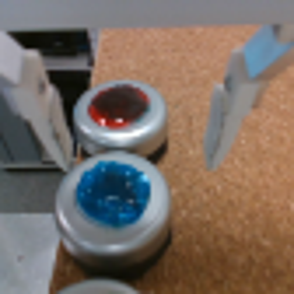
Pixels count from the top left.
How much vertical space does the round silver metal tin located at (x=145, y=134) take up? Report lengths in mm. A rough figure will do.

39 millimetres

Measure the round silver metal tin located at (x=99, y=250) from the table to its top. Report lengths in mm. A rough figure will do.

40 millimetres

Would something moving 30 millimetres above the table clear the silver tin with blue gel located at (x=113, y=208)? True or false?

false

